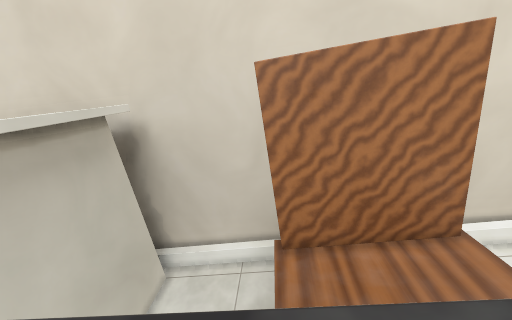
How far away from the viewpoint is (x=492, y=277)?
380mm

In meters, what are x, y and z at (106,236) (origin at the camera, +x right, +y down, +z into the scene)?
(-0.555, 0.284, 0.791)

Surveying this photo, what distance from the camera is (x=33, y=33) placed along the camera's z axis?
91.7 cm

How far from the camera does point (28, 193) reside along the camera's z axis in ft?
1.868

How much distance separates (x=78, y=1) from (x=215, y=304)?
1.385 metres

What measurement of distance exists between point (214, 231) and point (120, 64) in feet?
3.035

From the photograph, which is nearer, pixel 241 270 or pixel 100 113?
pixel 100 113

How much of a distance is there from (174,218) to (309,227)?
2.957ft

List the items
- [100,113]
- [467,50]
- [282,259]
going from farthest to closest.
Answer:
[100,113] > [282,259] > [467,50]

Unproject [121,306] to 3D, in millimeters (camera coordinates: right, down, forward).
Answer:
(-515, 561, 817)

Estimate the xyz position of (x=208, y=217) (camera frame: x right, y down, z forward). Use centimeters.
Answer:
(-25.7, 31.2, 115.6)

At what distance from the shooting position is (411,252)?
458 mm

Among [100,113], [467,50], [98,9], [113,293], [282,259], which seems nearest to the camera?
[467,50]

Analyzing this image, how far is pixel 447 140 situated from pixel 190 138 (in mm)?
914

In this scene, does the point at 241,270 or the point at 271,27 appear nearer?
the point at 271,27

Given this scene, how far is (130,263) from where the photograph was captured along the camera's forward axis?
2.917ft

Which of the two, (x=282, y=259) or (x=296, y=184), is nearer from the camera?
(x=296, y=184)

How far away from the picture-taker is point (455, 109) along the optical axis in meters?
0.393

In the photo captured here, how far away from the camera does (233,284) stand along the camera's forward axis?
101.4cm

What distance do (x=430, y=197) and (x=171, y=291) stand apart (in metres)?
1.120

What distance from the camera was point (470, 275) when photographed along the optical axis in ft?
1.279

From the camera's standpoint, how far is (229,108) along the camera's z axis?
37.70 inches

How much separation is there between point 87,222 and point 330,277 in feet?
2.560
